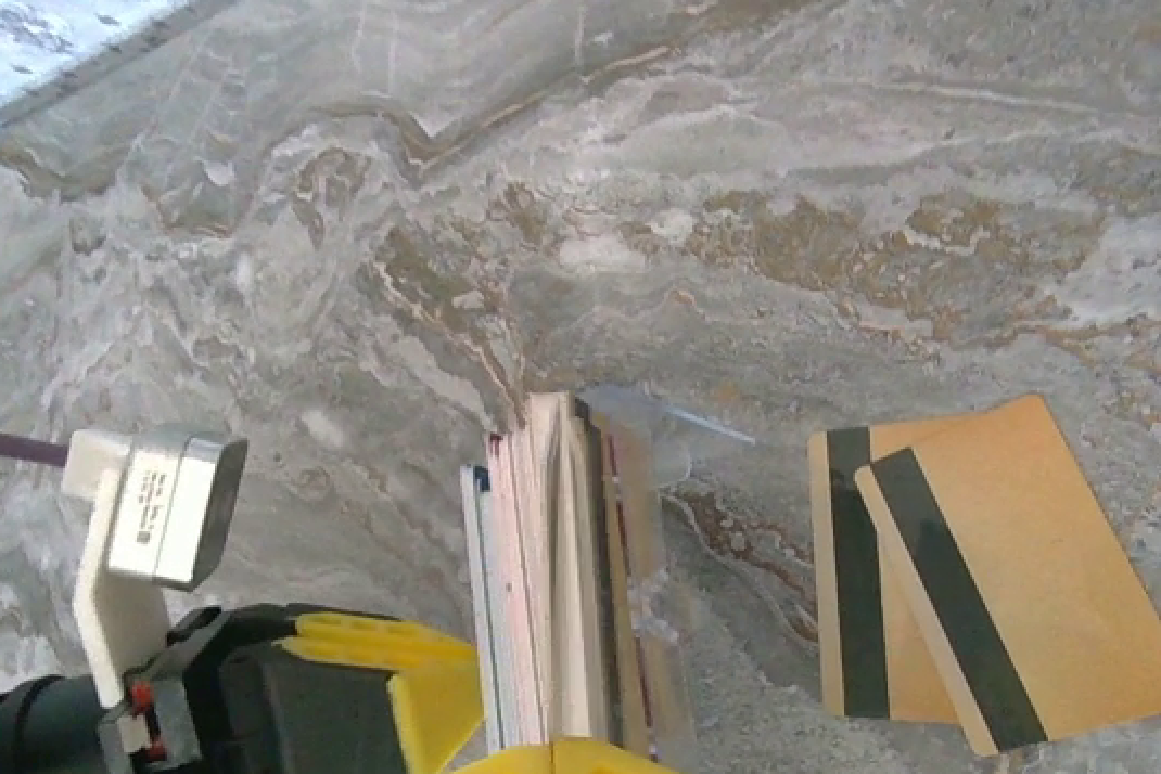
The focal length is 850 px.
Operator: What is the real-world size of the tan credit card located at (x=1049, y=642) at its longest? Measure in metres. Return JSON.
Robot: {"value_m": 0.085}
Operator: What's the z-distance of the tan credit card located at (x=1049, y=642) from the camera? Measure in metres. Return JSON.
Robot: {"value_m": 0.220}
